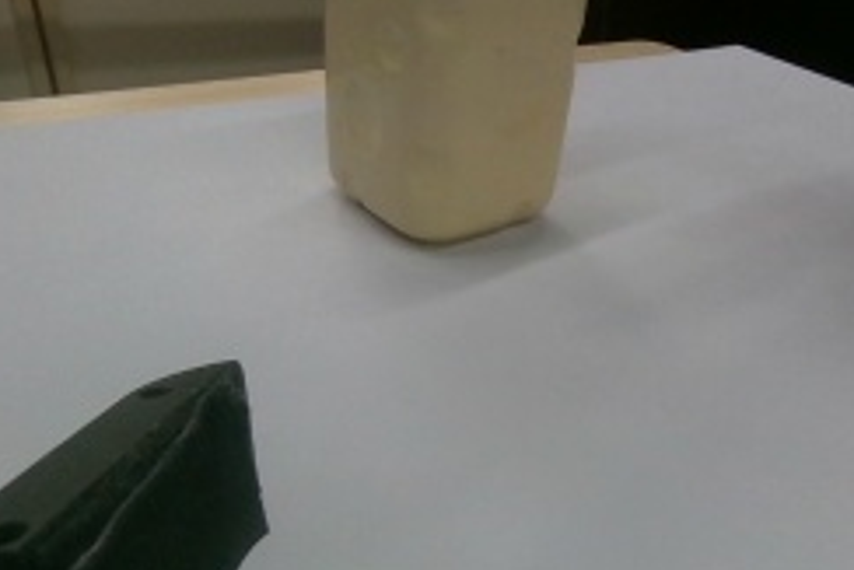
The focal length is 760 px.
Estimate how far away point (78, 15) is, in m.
1.278
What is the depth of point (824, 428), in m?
0.250
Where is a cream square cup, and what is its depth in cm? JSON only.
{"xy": [449, 78], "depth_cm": 26.8}
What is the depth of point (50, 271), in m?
0.264
